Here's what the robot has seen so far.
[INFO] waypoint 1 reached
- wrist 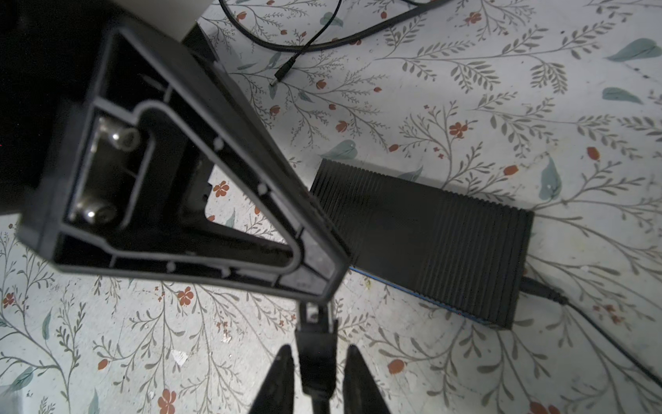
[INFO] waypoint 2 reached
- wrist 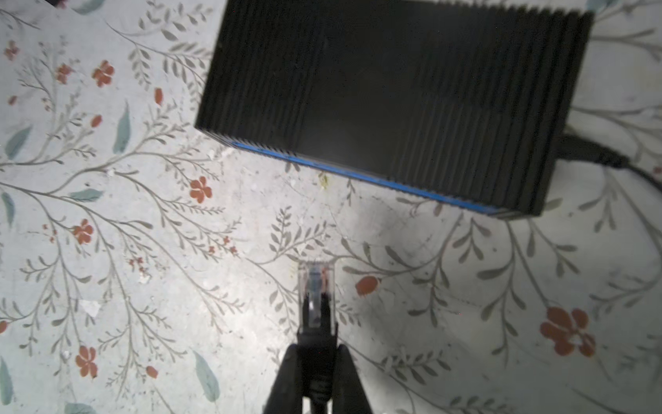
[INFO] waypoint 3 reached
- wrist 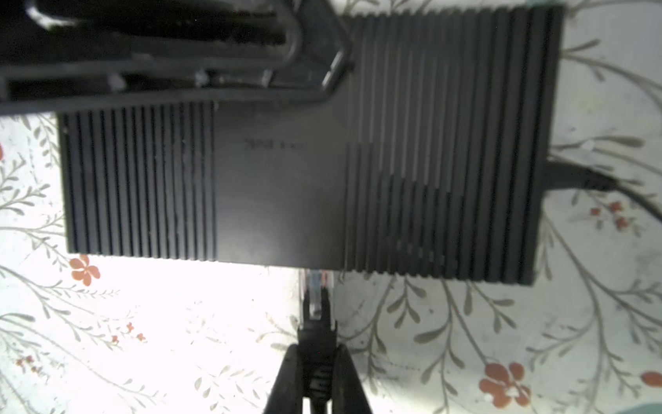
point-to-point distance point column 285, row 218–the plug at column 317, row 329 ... 3.7cm
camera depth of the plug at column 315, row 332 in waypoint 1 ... 8.0cm
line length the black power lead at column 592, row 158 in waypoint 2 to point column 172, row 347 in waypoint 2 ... 20.6cm
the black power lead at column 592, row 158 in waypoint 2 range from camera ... 9.7cm
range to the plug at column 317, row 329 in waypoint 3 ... 8.7cm
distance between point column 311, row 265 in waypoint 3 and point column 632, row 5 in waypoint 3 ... 12.5cm
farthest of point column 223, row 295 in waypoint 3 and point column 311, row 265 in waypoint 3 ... point column 223, row 295 in waypoint 3
